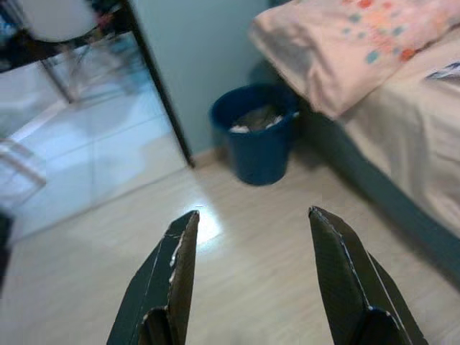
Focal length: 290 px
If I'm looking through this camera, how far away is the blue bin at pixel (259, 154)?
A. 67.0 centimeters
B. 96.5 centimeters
B
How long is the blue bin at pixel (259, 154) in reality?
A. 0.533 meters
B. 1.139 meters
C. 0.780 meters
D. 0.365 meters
D
